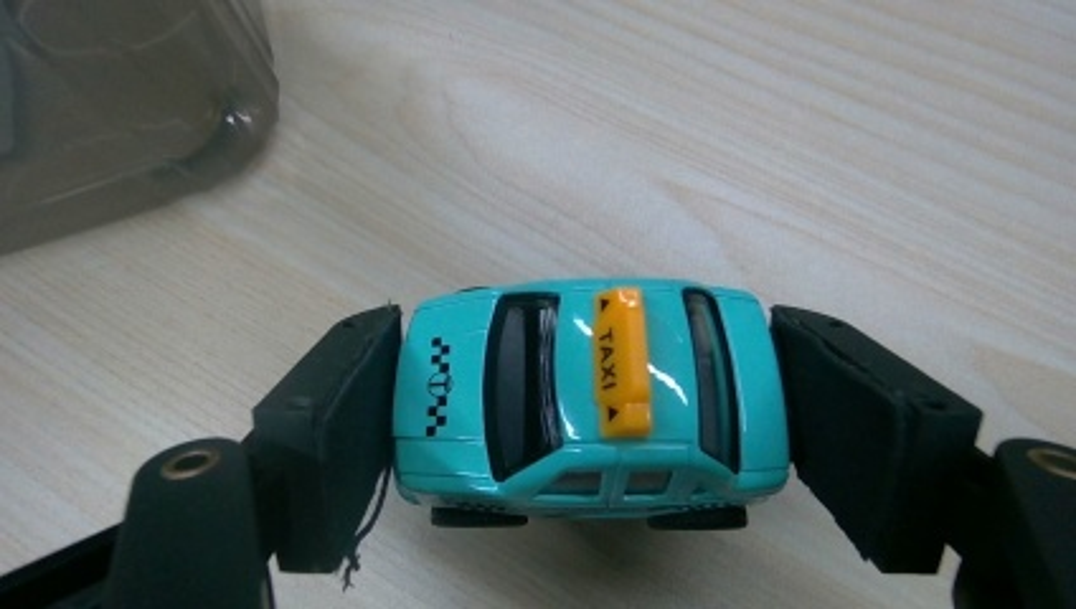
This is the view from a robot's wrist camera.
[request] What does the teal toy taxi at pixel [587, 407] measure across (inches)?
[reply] Around 1.2 in across.
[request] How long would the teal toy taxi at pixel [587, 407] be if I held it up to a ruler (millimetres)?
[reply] 53 mm.
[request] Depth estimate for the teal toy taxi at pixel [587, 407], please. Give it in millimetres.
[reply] The depth is 67 mm.
